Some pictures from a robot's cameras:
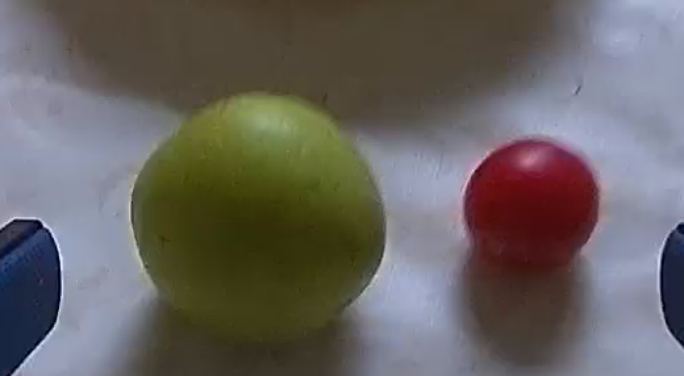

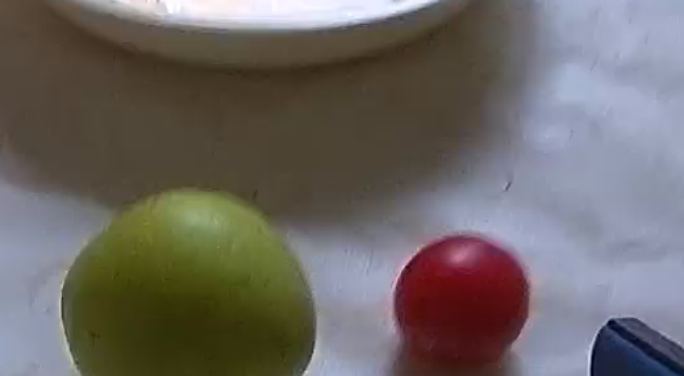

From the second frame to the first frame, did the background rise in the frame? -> yes
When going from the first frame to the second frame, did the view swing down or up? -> up
